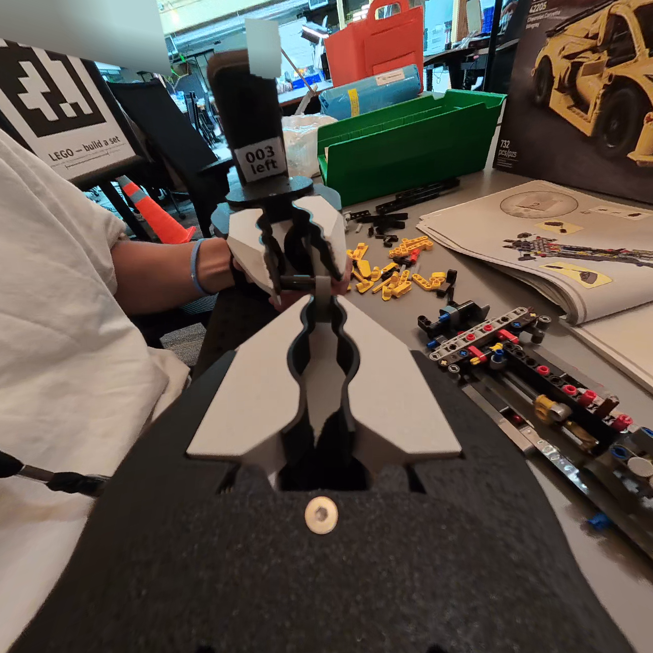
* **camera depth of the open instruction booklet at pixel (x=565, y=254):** 264 mm
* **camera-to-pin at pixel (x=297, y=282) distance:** 145 mm
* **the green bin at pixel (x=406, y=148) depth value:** 447 mm
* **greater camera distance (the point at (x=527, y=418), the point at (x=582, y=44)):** The point at (x=582, y=44)
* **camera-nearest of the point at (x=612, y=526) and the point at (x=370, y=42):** The point at (x=612, y=526)
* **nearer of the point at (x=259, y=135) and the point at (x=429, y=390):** The point at (x=429, y=390)
